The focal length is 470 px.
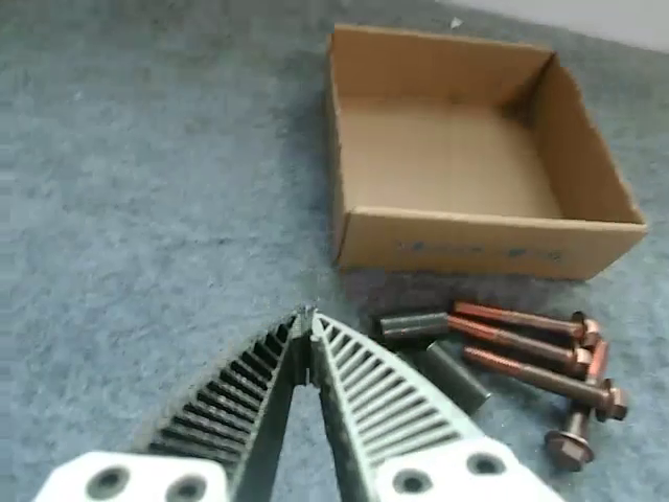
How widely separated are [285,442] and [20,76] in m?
0.288

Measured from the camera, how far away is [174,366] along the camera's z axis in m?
0.218

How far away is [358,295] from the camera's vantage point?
0.249m

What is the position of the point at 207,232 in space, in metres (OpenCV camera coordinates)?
(-0.070, -0.010, 0.259)

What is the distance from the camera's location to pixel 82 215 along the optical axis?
0.256 metres

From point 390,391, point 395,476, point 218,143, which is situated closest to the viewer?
point 395,476

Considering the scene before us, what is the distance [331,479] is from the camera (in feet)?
0.656

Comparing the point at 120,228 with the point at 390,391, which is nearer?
the point at 390,391

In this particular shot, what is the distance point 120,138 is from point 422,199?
187 millimetres

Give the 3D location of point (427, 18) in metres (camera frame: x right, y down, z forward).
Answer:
(0.075, -0.190, 0.387)

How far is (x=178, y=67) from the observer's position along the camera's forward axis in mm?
329

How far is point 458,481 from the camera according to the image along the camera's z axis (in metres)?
0.072

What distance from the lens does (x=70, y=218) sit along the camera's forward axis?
25.4cm

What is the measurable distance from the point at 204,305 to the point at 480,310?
14.1cm

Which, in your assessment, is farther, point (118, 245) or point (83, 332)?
point (118, 245)

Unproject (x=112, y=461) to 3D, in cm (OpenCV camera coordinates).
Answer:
(-3.4, 3.3, 7.3)

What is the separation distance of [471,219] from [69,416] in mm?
196

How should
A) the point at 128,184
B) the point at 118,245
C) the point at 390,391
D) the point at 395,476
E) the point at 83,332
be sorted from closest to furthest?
the point at 395,476 → the point at 390,391 → the point at 83,332 → the point at 118,245 → the point at 128,184

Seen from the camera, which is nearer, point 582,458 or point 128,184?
point 582,458

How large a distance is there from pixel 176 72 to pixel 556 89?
258mm

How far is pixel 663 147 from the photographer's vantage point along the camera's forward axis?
0.337 meters

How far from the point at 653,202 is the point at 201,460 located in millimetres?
331

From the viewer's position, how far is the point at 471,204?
28.7 centimetres
